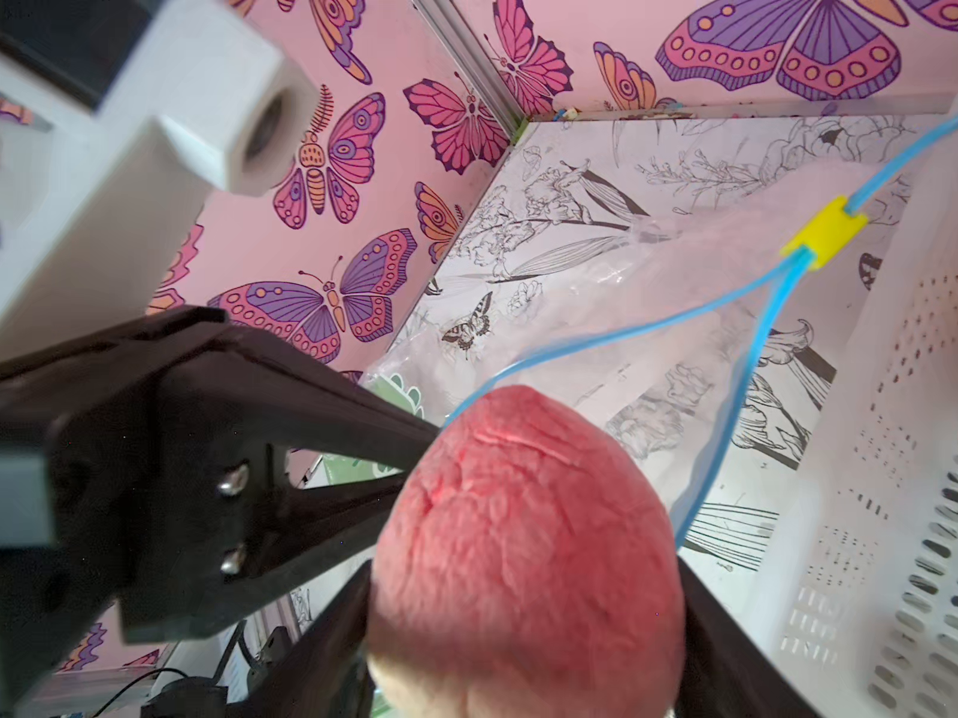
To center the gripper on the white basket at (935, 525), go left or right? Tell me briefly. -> Right for the white basket.
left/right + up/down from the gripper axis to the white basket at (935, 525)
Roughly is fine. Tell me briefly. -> It's 22cm right and 9cm down.
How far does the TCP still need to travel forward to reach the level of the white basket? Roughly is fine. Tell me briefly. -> 10cm.
